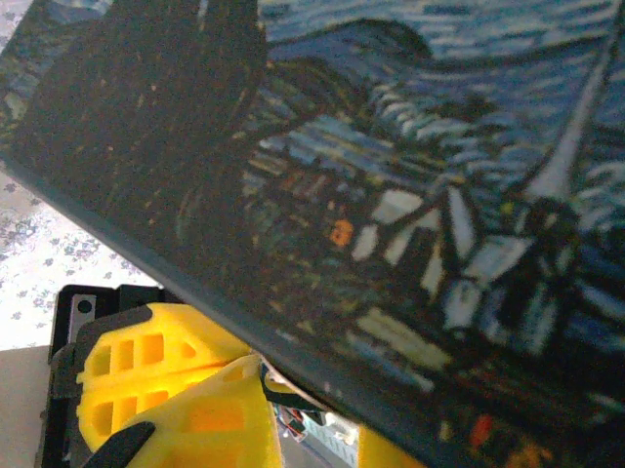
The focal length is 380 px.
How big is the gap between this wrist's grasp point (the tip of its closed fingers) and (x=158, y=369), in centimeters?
7.2

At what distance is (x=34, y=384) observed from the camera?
18.2 centimetres

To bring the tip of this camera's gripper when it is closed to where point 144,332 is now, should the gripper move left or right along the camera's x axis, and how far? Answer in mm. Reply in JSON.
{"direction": "left", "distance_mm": 64}

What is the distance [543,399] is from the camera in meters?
0.046

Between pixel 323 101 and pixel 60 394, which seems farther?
pixel 60 394

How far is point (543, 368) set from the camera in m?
0.047

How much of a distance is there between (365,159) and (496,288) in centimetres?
2.6

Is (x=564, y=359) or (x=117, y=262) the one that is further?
(x=117, y=262)

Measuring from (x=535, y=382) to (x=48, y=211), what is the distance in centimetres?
63.7

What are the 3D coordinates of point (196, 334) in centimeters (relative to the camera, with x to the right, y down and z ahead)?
(-4.1, 3.5, 13.3)

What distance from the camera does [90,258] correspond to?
58.2cm

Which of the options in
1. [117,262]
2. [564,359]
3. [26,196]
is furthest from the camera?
[117,262]

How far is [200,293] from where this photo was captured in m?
0.064

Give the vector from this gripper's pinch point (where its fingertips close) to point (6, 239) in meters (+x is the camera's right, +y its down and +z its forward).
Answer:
(-0.418, -0.028, 0.417)

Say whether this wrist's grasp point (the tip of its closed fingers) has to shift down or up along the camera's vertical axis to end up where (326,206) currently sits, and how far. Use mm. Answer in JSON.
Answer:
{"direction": "up", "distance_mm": 40}

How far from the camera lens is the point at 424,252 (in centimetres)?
5.3

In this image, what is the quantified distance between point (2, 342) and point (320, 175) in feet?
2.168

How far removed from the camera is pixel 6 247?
512 mm

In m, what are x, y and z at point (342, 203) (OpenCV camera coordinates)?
(0.004, -0.005, 0.059)

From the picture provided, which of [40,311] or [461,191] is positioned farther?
[40,311]

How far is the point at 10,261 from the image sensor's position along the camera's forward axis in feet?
1.697

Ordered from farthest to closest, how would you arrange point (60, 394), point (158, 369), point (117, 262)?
point (117, 262) → point (60, 394) → point (158, 369)

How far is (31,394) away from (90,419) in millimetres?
66

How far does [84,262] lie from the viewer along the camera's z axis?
22.73 inches

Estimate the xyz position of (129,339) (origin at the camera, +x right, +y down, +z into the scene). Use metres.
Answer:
(-0.070, 0.040, 0.143)

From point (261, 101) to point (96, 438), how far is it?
0.139 m
